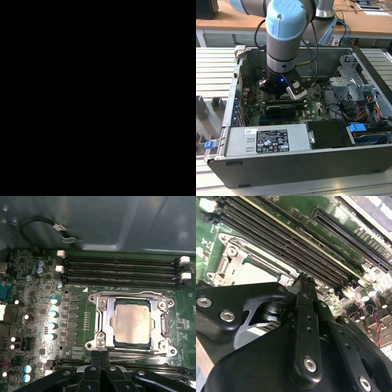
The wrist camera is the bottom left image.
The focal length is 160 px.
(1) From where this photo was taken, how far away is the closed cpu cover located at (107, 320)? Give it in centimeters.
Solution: Roughly 18.6 cm.
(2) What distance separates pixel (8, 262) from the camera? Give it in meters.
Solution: About 0.203 m.
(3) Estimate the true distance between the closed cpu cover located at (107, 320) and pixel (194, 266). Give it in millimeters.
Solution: The distance is about 132 mm.
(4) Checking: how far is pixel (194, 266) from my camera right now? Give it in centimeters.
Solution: I'd say 21.1 cm.
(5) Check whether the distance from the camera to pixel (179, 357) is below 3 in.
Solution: no
